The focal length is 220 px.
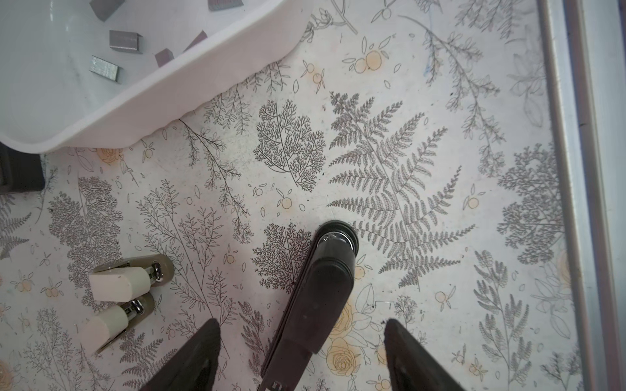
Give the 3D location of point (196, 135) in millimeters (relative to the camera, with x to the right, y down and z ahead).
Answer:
(-95, -58, 192)

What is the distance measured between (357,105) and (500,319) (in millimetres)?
193

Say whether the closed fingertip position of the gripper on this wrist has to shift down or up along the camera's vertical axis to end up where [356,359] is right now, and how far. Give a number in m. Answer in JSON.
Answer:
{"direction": "down", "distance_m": 0.076}

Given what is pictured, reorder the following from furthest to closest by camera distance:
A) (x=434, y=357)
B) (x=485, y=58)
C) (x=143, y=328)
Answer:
(x=143, y=328)
(x=434, y=357)
(x=485, y=58)

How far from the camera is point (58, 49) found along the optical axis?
0.634 feet

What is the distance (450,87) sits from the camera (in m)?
0.159

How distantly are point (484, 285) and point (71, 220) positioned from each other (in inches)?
15.16

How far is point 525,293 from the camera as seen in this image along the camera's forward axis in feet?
0.547

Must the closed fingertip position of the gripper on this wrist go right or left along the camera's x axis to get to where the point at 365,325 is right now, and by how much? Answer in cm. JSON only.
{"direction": "right", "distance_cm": 5.4}

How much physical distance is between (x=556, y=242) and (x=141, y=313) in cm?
35.1

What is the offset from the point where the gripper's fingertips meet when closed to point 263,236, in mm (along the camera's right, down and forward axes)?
(-35, -25, 99)

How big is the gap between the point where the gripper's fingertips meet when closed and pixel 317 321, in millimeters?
39

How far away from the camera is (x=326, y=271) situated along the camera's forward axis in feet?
0.395

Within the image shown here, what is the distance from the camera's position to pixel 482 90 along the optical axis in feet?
0.512

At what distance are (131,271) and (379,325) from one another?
0.691 ft

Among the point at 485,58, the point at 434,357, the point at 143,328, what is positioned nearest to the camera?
the point at 485,58

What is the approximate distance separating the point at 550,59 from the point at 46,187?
44.4cm

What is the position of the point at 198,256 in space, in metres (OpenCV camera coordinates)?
(-0.099, 0.045, 0.205)

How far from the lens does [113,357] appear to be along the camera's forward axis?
23.5 cm

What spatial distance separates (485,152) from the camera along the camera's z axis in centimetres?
16.0

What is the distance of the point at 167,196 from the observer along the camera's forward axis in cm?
20.3

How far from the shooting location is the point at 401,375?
3.12 inches

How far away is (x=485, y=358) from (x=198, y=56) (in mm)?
285

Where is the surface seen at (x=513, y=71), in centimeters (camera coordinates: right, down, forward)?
(14.5, -8.7, 15.2)

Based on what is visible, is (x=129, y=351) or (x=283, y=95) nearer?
(x=283, y=95)

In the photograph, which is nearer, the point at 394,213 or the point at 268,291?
the point at 394,213
